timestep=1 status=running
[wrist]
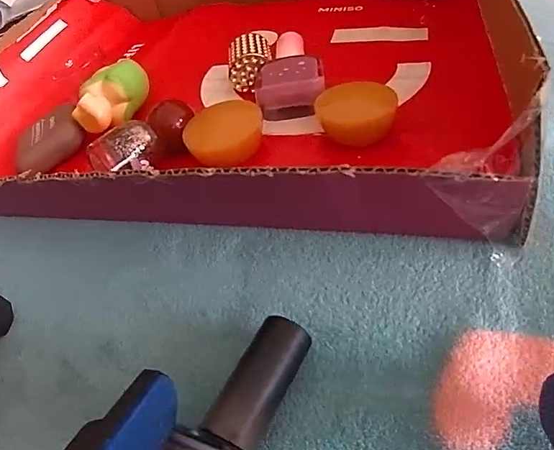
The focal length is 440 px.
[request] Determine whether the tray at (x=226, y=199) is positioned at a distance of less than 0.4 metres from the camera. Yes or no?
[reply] yes
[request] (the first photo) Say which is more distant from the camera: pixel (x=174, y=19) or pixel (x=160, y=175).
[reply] pixel (x=174, y=19)
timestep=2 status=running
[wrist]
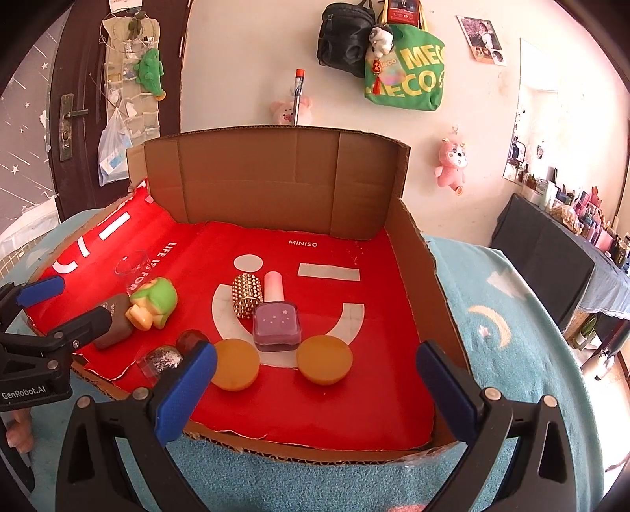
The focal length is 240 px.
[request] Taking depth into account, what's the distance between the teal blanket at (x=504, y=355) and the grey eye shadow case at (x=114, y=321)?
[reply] about 0.357 metres
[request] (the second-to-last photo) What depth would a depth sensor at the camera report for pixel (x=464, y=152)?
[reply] about 0.168 metres
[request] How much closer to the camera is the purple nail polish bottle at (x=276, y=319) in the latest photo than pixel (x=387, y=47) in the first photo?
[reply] 0.090 metres
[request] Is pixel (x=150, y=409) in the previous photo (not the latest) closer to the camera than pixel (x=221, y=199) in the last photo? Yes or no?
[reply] yes
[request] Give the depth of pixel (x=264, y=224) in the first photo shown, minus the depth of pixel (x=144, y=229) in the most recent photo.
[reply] -0.095 metres
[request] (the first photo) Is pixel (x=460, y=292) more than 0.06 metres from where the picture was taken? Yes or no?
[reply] yes
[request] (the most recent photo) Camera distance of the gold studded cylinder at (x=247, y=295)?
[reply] about 0.186 metres
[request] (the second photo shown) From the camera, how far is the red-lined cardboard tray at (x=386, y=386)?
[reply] about 0.149 metres
